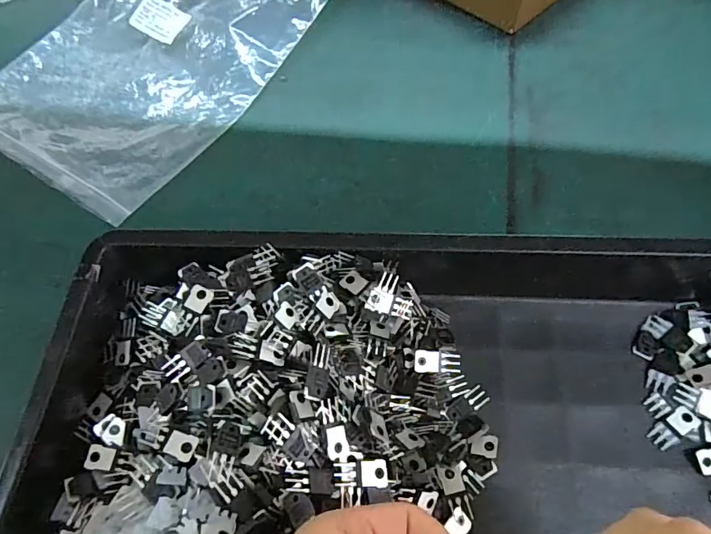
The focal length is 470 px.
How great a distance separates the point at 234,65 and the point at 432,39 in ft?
0.770

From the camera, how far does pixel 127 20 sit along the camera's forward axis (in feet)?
1.923

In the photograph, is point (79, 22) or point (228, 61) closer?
point (228, 61)

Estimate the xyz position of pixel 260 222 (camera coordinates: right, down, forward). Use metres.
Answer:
(-0.090, -0.042, 0.441)

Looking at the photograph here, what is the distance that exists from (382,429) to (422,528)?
0.084 meters

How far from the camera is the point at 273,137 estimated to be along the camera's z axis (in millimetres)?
495

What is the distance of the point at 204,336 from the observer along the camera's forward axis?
0.317 meters

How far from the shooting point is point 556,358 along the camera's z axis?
1.187 ft

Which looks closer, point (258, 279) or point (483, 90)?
point (258, 279)

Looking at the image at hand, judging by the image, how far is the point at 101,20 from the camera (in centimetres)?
59.2

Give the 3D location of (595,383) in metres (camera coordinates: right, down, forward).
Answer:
(0.180, 0.088, 0.351)

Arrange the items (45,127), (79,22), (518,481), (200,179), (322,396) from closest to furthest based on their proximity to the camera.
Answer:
(322,396) < (518,481) < (200,179) < (45,127) < (79,22)

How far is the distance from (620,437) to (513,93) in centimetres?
34.9

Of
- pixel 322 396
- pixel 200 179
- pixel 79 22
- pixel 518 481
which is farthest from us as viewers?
pixel 79 22

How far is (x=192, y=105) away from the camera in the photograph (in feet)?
1.732

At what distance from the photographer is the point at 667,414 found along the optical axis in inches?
13.11

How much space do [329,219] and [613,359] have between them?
10.38 inches

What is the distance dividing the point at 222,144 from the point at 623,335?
41.4 centimetres

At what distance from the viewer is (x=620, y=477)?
0.323 metres

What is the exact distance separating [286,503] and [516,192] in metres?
0.330

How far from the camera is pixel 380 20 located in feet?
1.900

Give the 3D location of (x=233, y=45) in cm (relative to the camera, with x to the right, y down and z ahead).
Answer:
(-14.2, -25.7, 54.3)

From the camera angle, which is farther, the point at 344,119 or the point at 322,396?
the point at 344,119
